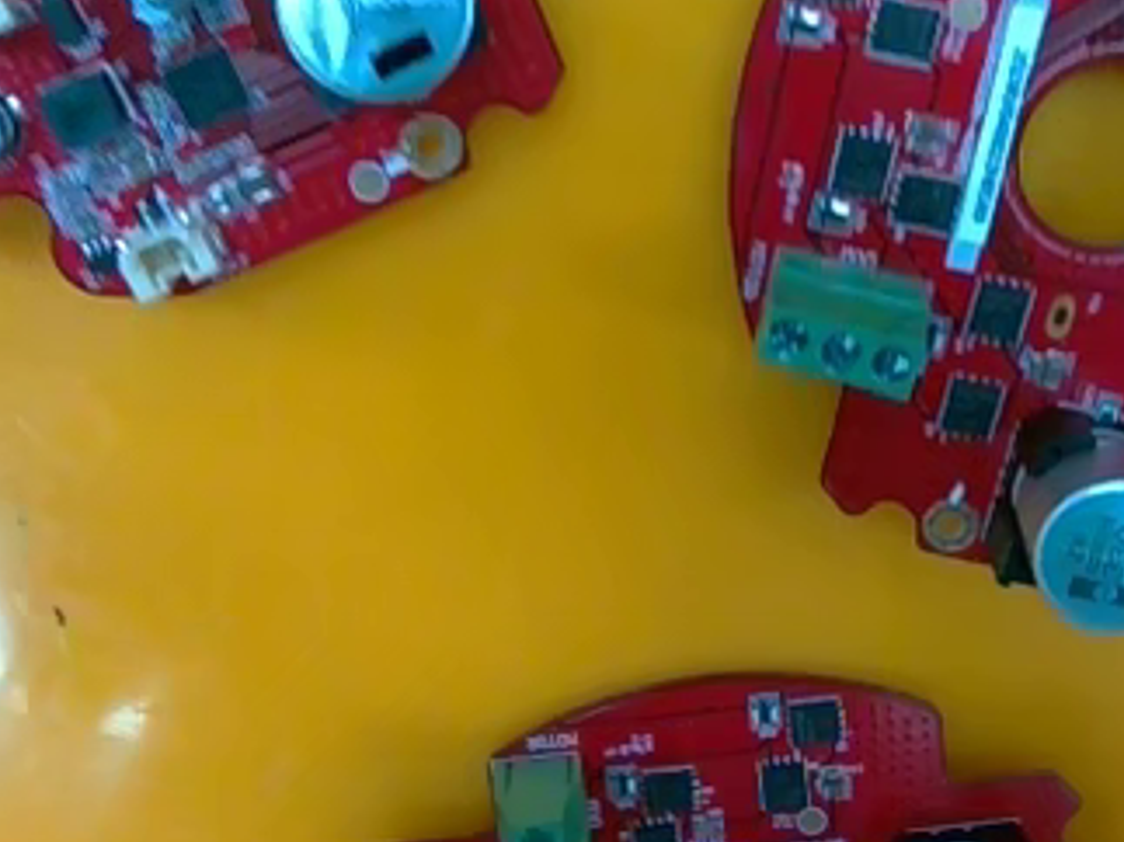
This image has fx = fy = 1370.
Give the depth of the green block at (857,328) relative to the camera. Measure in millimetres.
127 millimeters
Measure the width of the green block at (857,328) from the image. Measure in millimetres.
15 millimeters
